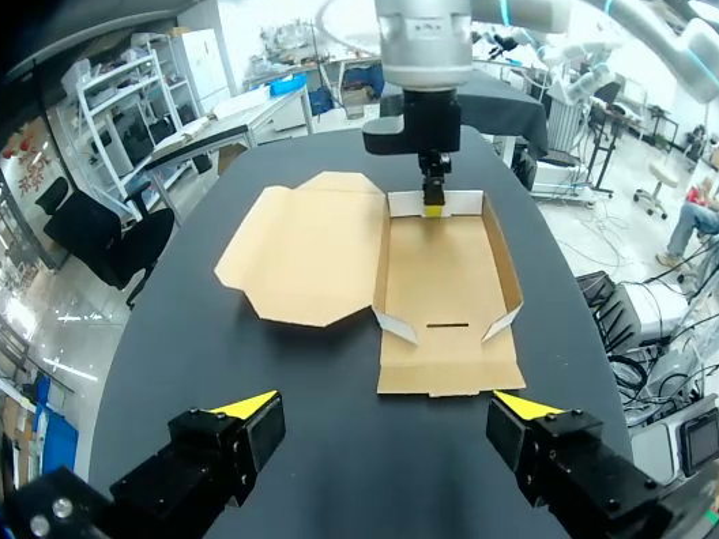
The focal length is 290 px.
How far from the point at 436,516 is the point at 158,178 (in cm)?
189.3

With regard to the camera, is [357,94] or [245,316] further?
[357,94]

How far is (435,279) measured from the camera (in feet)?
1.11

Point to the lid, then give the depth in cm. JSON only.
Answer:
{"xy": [302, 241], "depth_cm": 33.4}

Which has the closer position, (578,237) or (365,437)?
(365,437)

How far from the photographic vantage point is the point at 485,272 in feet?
1.09

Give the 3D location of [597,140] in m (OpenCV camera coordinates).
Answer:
(1.619, -0.979, 1.339)

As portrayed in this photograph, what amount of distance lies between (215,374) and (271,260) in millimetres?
152

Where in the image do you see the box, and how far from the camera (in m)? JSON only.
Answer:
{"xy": [448, 290], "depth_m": 0.323}

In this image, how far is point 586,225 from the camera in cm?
140.8

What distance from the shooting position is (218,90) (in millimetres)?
3063

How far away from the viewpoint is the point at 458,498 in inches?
6.76

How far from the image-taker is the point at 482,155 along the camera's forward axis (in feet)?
1.83

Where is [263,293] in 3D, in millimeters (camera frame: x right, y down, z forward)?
(-99, 23, 284)

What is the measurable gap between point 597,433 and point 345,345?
26.1 centimetres

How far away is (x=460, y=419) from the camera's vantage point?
222 mm

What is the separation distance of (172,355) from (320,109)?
4.07m

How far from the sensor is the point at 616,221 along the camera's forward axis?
4.618 feet
